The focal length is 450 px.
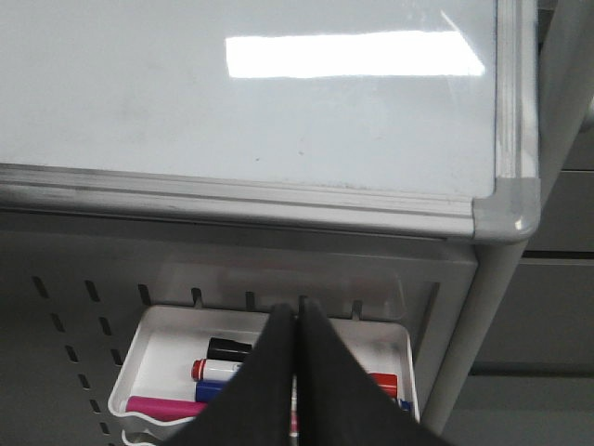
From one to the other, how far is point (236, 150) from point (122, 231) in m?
0.102

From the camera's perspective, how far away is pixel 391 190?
0.731ft

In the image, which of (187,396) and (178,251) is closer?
(178,251)

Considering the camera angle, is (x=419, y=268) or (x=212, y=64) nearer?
(x=212, y=64)

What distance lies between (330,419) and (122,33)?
0.234 metres

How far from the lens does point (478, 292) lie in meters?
0.295

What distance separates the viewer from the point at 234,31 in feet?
0.787

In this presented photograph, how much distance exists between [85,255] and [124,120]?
120 mm

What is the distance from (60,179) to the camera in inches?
8.90

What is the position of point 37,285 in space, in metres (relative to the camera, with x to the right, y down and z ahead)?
(-0.194, 0.053, 0.339)

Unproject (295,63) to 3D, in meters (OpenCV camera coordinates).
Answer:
(-0.003, -0.078, 0.237)

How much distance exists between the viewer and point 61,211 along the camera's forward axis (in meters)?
0.233

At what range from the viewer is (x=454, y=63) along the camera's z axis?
0.768ft

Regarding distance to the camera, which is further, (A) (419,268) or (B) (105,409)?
(B) (105,409)

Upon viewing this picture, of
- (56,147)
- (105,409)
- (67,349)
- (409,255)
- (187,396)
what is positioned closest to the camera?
(56,147)

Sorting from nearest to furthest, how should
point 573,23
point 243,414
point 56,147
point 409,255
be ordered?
point 243,414 < point 573,23 < point 56,147 < point 409,255

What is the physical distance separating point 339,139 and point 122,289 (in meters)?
0.208

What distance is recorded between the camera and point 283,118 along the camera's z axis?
9.14 inches

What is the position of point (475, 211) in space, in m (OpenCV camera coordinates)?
(0.084, -0.001, 0.218)

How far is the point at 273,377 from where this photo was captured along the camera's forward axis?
0.079 meters

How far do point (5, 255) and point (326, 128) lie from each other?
0.788 feet

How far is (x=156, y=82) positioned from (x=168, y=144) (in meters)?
0.034

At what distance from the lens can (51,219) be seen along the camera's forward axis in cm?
27.4
